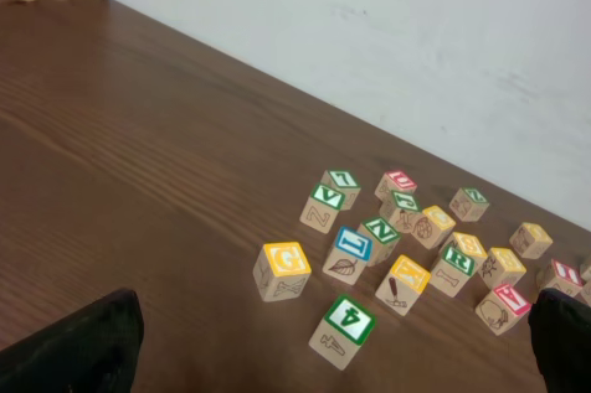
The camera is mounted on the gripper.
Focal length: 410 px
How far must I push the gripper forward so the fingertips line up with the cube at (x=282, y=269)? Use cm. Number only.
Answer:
15.3
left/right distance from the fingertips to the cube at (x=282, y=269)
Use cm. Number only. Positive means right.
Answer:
-3.5
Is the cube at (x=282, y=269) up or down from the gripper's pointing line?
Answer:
down
